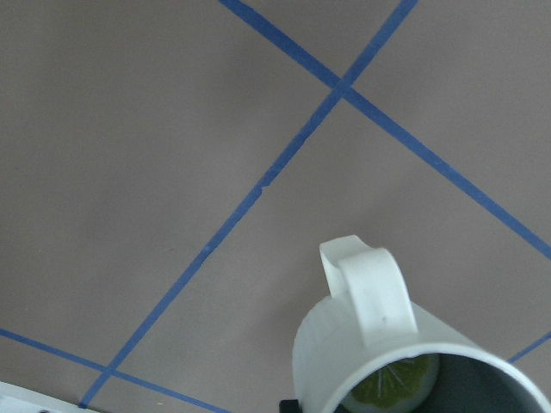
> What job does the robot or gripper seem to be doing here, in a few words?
Handling a white mug
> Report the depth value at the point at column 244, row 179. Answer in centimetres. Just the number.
33.4
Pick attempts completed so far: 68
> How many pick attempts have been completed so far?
So far, 68 pick attempts have been completed.
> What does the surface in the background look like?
It is a plain grey-brown surface crossed by straight blue lines.
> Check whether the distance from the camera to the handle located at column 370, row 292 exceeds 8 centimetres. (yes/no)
Yes.
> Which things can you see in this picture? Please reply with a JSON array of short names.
["white mug", "round greenish object", "grey surface", "blue lines", "white object at the bottom left corner"]
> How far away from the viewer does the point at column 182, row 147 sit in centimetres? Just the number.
31.6
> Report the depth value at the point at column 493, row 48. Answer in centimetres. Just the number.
29.1
